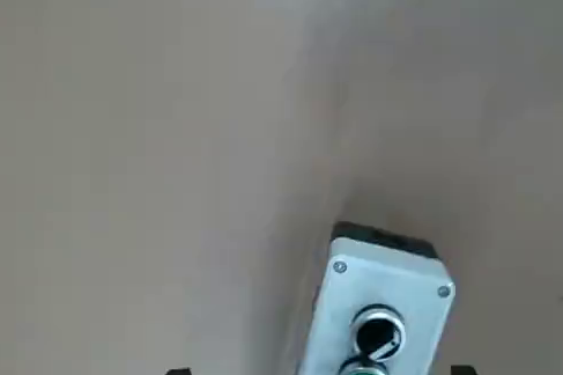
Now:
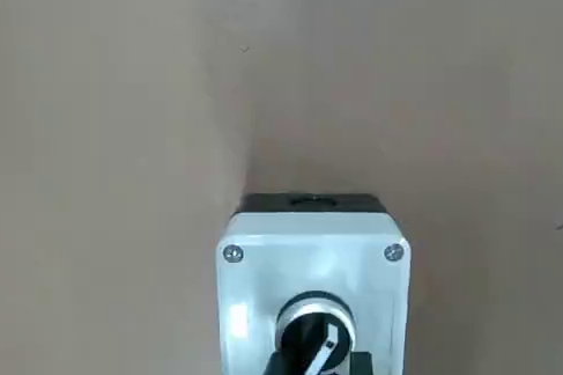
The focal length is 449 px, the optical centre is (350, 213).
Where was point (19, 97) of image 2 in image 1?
[203, 118]
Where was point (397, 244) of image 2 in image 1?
[447, 286]
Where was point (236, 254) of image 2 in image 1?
[341, 267]
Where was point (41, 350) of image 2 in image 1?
[160, 295]
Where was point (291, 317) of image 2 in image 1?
[368, 318]
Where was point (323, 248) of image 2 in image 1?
[396, 277]
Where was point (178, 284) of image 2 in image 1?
[271, 272]
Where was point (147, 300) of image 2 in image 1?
[246, 278]
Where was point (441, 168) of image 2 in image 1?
[483, 234]
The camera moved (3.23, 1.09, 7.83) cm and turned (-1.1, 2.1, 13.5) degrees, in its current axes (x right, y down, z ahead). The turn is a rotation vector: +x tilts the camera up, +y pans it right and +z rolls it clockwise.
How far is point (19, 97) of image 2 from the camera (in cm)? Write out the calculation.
Match in image 1: (203, 118)
Lens distortion: small
Without the rotation = (203, 118) rotated by (1.1, -2.1, -13.5) degrees = (165, 147)
Shift in x = 165 − 19 = 146 px
Pixels from centre = 165 − 350 = -185 px
Depth = (focal length × move right − pixels from centre × move ahead) ÷ shift = (449 × 3.23 − (-185) × 7.83) ÷ 146 = (1450.27 − (-1448.55)) ÷ 146 = 2898.82 ÷ 146 = 19.9 cm
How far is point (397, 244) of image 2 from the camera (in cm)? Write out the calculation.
Match in image 1: (447, 286)
Lens distortion: small
Without the rotation = (447, 286) rotated by (1.1, -2.1, -13.5) degrees = (443, 254)
Shift in x = 443 − 397 = 46 px
Pixels from centre = 443 − 350 = 93 px
Depth = (focal length × move right − pixels from centre × move ahead) ÷ shift = (449 × 3.23 − 93 × 7.83) ÷ 46 = (1450.27 − 728.19) ÷ 46 = 722.08 ÷ 46 = 15.7 cm
